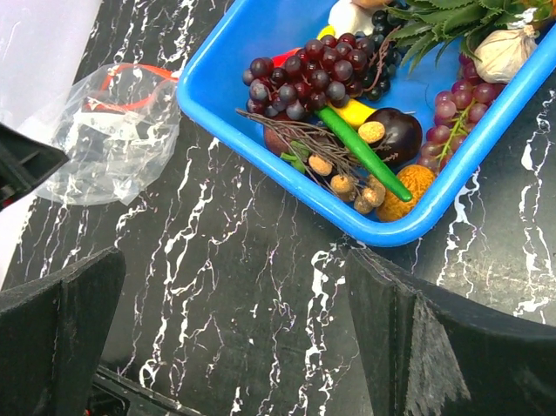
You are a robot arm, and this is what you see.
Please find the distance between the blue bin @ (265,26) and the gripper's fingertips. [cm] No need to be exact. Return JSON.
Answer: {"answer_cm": 38}
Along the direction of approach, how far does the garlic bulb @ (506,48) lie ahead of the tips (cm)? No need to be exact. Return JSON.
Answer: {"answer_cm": 22}
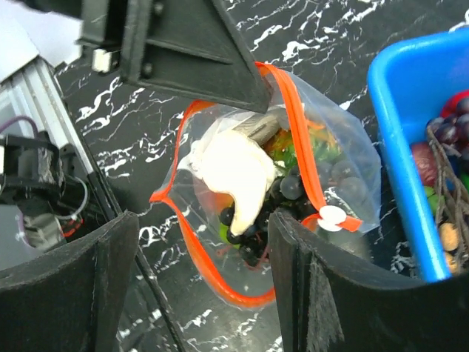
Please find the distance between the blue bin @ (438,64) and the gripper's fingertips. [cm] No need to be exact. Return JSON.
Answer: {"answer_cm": 33}
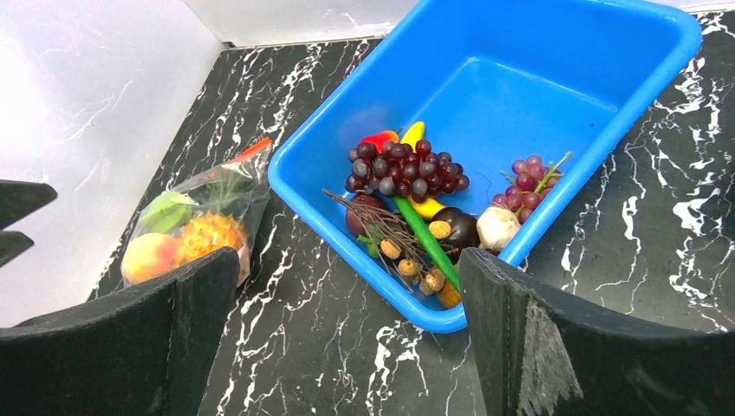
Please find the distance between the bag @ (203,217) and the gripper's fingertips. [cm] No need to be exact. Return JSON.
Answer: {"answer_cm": 42}
